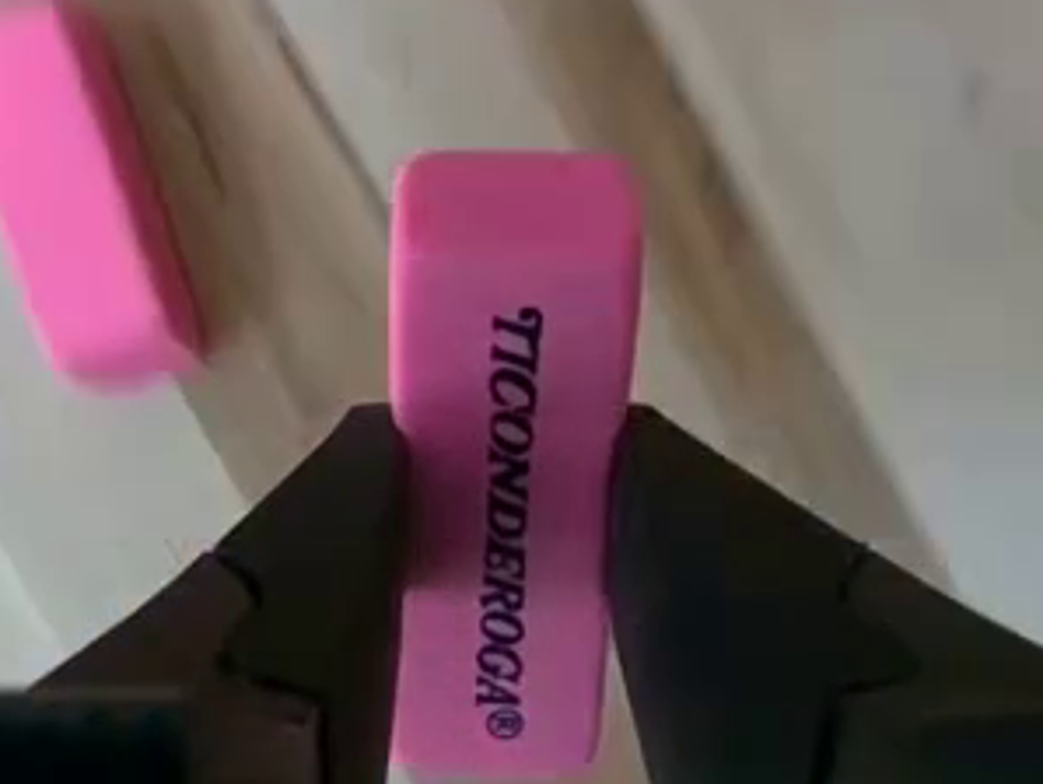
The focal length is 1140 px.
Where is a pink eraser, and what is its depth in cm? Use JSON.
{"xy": [502, 393], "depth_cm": 9.3}
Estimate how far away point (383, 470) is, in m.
0.092
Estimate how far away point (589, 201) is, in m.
0.095
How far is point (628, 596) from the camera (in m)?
0.093
